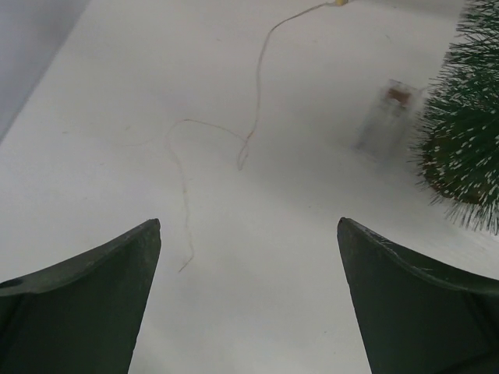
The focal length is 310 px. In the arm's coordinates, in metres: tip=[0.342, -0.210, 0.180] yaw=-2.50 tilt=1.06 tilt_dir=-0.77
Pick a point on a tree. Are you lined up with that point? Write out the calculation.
Tree: at (456, 148)
Where the gripper would land if lowered straight down: (295, 231)
Gap right in the image: about 0.112 m
Gap up in the image: about 0.045 m
Image right, in the arm's axes = (cos(yaw), sin(yaw)) = (cos(-2.50), sin(-2.50)) = (-0.801, -0.598)
Image up, in the arm's axes = (-sin(yaw), cos(yaw)) = (0.598, -0.801)
Move = gap right * image right + gap up * image up = 0.112 * (-0.801, -0.598) + 0.045 * (0.598, -0.801) = (-0.063, -0.103) m
Target = tip + move = (0.342, -0.210) + (-0.063, -0.103) = (0.279, -0.313) m
Length of the move = sqrt((-0.063)^2 + (-0.103)^2) = 0.121 m
Lined up (within 0.02 m)? 0.121 >= 0.02, so no
